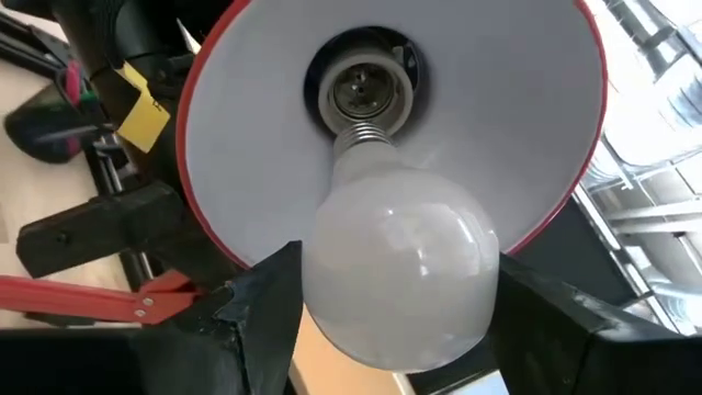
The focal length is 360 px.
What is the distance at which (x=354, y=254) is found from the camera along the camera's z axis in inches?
3.42

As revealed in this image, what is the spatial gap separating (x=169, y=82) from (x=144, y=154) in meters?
0.039

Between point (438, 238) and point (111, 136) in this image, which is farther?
point (111, 136)

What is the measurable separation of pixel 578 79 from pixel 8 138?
59.2cm

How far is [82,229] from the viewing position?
5.02 inches

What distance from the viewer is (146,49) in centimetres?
17.8

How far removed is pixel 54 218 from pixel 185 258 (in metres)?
0.075

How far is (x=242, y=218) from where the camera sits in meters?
0.134

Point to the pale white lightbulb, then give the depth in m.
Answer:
[400, 269], 0.084 m

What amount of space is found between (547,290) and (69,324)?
0.442 m

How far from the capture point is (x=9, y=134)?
1.417 feet

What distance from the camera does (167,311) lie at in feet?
0.760

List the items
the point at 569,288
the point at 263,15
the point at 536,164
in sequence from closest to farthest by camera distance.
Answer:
the point at 569,288
the point at 263,15
the point at 536,164

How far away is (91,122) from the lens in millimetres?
448

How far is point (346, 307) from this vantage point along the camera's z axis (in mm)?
88

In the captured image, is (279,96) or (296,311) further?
(279,96)

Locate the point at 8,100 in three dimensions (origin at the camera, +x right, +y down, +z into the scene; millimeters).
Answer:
(-449, -128, 455)

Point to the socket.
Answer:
[360,90]

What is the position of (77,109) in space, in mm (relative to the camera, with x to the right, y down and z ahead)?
(-345, -112, 435)
